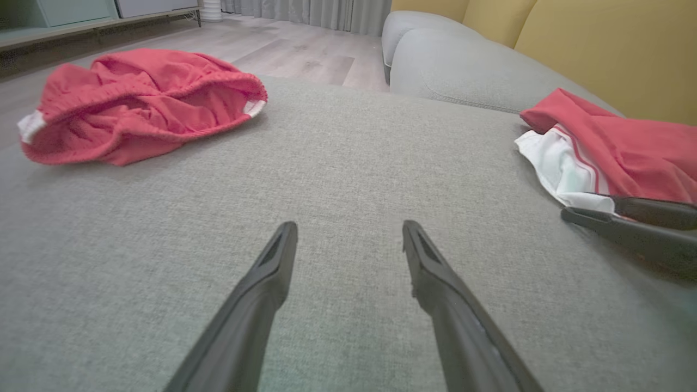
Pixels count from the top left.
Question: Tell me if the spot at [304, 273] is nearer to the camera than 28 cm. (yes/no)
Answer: Yes

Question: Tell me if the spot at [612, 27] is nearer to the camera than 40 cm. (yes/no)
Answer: No

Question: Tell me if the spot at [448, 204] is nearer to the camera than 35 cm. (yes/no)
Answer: Yes

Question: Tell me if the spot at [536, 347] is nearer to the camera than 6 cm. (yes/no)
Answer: No

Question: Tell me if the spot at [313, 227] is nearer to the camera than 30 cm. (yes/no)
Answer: Yes

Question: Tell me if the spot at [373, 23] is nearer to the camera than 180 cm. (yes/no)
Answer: No

